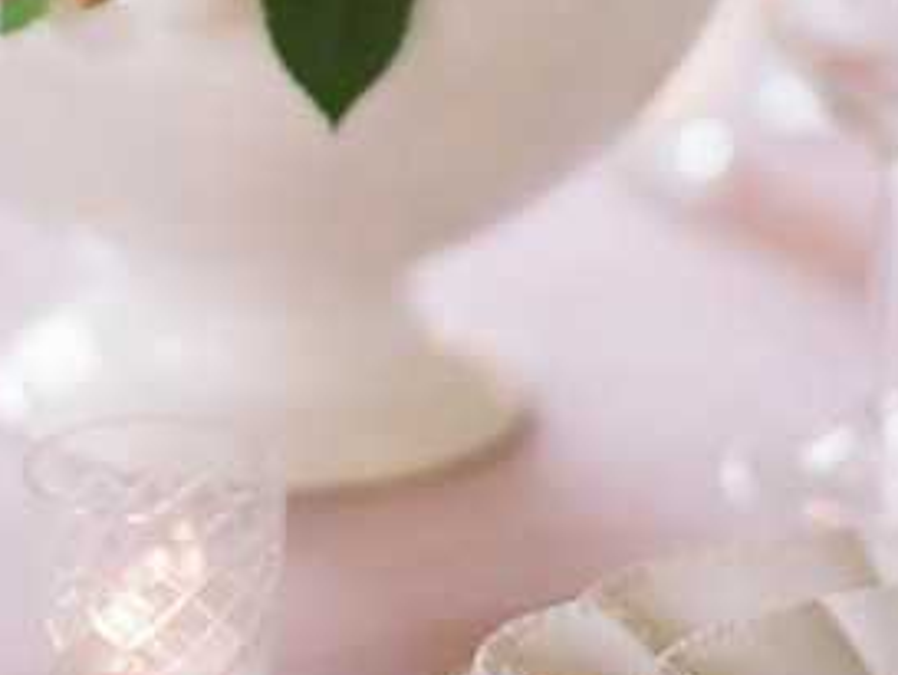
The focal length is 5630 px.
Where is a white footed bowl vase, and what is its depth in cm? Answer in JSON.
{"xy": [261, 169], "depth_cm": 135.5}
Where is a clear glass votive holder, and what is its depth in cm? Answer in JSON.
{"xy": [159, 597], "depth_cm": 122.0}
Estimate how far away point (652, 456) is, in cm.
141.3
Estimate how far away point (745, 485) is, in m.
1.396
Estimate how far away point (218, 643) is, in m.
1.218
